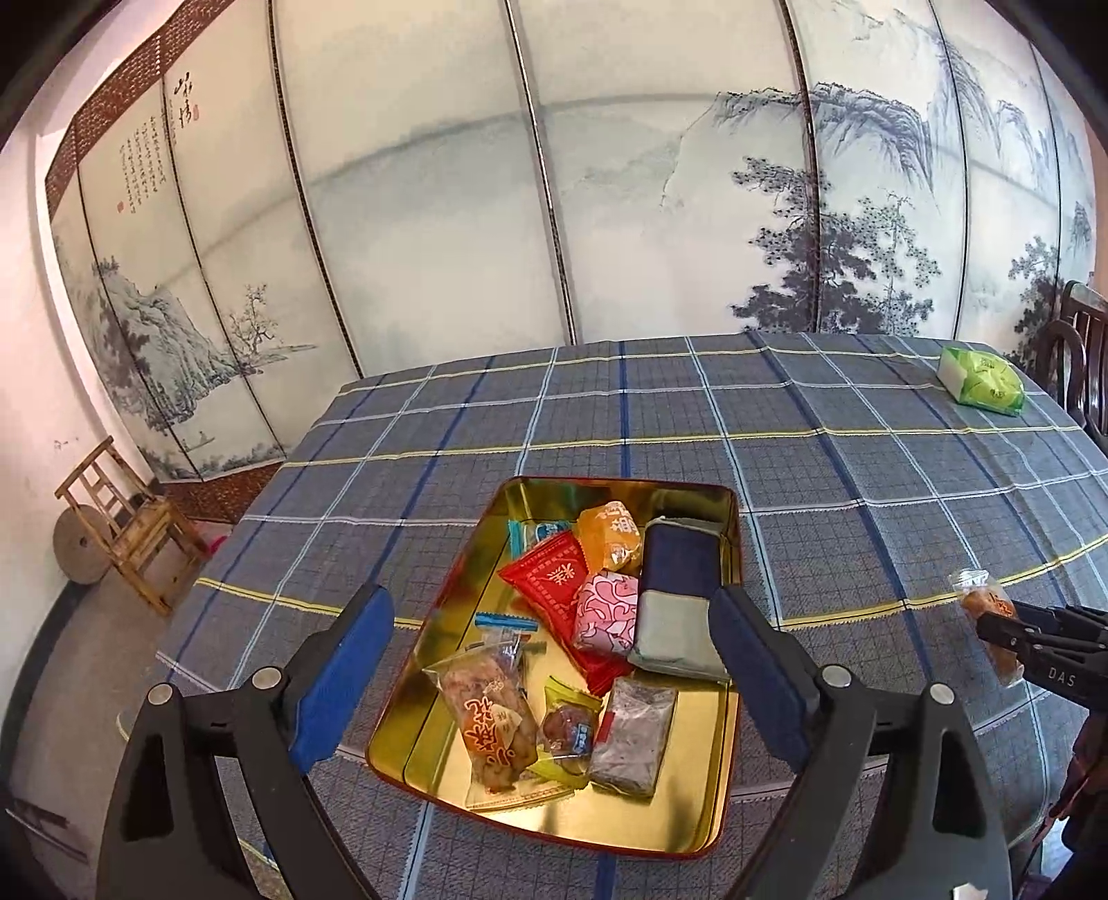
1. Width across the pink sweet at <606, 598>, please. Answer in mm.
The pink sweet at <606, 598>: about 35 millimeters.
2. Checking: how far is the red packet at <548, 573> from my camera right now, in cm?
It's about 28.1 centimeters away.
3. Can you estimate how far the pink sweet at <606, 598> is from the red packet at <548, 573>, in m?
~0.055 meters
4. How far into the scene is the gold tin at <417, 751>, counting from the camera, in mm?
About 210 millimeters.
